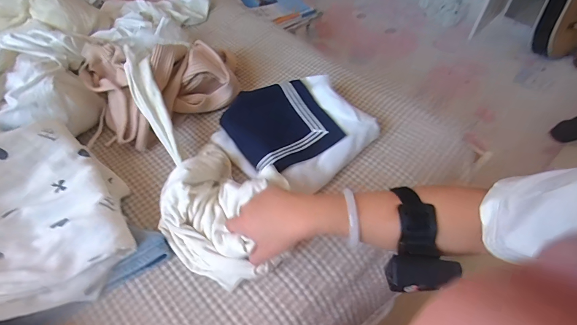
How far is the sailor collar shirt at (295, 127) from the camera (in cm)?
57.4
